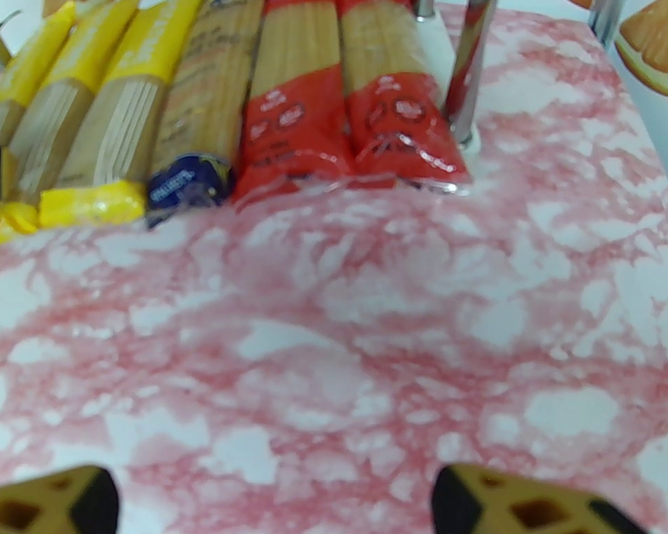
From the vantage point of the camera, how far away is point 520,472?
0.280m

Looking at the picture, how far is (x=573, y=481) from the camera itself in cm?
27.3

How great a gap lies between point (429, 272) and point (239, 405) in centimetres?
16.9

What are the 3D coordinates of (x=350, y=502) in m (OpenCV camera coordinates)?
(0.015, 0.156, 0.279)

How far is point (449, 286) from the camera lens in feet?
1.119

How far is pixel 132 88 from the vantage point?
308 mm

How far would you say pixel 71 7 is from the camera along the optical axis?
38.9 centimetres

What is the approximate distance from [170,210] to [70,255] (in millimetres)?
157

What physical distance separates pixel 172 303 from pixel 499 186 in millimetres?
286

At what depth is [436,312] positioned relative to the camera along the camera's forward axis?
333 mm

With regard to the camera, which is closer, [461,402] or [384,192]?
[461,402]

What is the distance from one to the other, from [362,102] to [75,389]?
0.303 metres

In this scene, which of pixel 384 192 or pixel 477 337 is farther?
pixel 384 192

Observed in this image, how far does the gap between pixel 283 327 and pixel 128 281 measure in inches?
5.36

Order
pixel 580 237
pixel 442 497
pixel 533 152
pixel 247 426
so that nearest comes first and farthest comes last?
pixel 442 497 < pixel 247 426 < pixel 580 237 < pixel 533 152

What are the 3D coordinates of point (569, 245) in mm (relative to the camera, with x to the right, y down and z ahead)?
(201, -18, 351)

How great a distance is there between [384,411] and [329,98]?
20.8cm

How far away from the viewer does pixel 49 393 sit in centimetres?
31.3

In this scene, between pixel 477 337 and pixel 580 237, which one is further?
pixel 580 237

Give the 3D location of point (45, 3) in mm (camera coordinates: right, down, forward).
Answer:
(-394, -384, 474)

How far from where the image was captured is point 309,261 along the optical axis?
1.162 ft

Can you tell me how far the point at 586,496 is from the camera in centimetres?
6.8

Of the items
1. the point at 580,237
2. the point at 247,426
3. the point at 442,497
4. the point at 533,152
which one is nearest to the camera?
the point at 442,497
